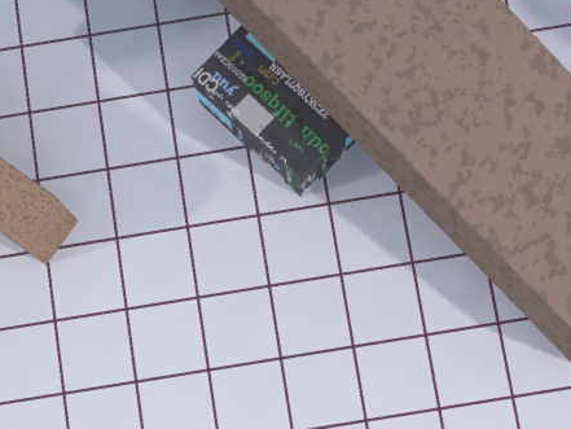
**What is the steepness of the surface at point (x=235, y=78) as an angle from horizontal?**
about 0 degrees

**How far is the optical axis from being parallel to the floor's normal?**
about 10 degrees

